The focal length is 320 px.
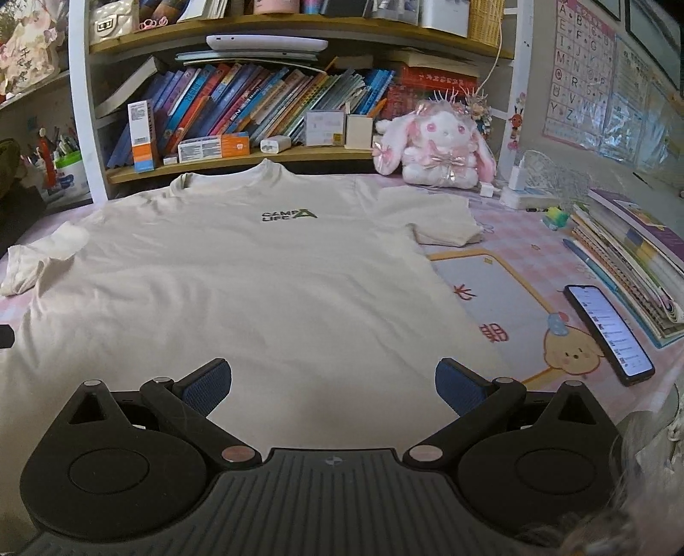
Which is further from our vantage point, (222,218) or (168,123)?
(168,123)

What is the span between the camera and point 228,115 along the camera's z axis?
55.9cm

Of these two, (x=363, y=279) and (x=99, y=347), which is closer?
(x=99, y=347)

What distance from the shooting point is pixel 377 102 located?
1.980 feet

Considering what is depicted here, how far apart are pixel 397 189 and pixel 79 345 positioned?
52.0cm

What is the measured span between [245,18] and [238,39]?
0.057 m

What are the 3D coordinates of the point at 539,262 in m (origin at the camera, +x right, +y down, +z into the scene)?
(0.293, -0.034, 0.386)

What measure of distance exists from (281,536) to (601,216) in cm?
55.8

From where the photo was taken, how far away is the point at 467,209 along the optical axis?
0.479 metres

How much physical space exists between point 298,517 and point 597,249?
538 millimetres

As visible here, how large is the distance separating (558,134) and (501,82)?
62.7 centimetres

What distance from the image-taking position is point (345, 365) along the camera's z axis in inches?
9.54

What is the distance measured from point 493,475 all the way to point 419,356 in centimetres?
21.0

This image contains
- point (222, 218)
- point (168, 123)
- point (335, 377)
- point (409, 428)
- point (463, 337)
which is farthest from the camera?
point (168, 123)

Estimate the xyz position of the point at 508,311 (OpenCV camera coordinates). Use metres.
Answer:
(0.186, 0.027, 0.303)

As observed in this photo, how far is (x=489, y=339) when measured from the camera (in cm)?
27.2

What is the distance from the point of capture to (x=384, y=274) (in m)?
0.338

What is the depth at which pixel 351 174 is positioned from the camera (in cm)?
59.5

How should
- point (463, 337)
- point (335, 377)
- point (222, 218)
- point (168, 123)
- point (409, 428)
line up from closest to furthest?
point (409, 428), point (335, 377), point (463, 337), point (222, 218), point (168, 123)

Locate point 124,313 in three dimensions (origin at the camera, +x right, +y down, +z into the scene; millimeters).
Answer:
(-209, 27, 270)

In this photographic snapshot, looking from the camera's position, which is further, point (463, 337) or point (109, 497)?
point (463, 337)

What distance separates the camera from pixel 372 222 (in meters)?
0.433

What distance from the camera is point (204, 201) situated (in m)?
0.476
